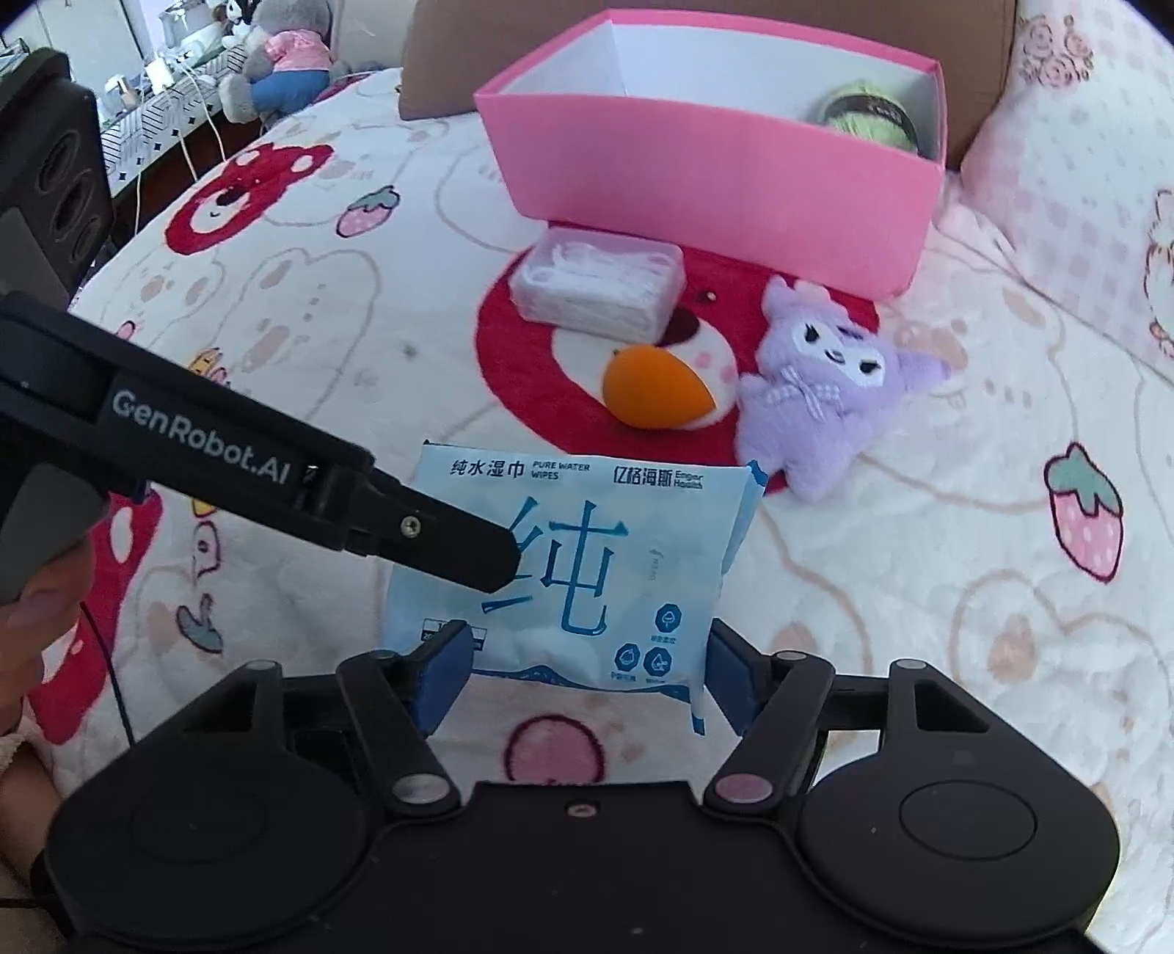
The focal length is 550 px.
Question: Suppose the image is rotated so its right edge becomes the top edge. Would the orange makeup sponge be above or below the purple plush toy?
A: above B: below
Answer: B

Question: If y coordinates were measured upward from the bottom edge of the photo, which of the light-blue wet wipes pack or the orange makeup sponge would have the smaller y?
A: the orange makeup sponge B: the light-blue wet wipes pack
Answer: B

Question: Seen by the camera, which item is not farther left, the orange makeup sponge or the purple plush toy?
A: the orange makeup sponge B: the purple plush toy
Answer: B

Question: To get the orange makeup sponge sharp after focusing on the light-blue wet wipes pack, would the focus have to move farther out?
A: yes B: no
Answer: A

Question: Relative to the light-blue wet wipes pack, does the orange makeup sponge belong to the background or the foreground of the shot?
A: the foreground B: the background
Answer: B

